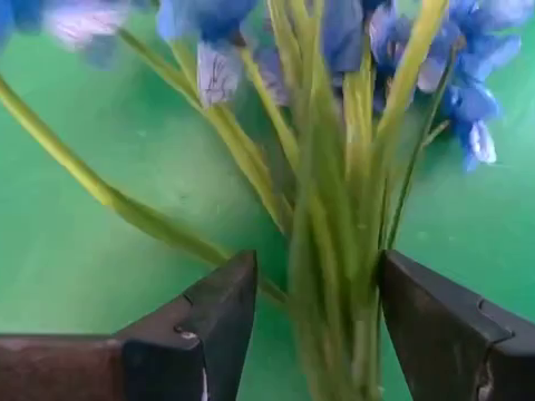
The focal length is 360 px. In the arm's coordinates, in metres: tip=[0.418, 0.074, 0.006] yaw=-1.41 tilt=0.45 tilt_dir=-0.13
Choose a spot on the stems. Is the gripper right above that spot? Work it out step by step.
Stems: pixel (321, 323)
Spot straight below the gripper: (307, 266)
Gap right in the image ≈ 0.003 m
Gap up in the image ≈ -0.017 m
Image right, in the arm's axes = (cos(yaw), sin(yaw)) = (cos(-1.41), sin(-1.41)) = (0.160, -0.987)
Image up, in the arm's axes = (-sin(yaw), cos(yaw)) = (0.987, 0.160)
Move = gap right × image right + gap up × image up = 0.003 × (0.160, -0.987) + (-0.017) × (0.987, 0.160) = (-0.016, -0.006) m
New position = tip + move = (0.418, 0.074) + (-0.016, -0.006) = (0.402, 0.068) m
Distance to move = √((-0.016)² + (-0.006)²) = 0.017 m
Lined up (within 0.02 m)? 0.017 < 0.02, so yes
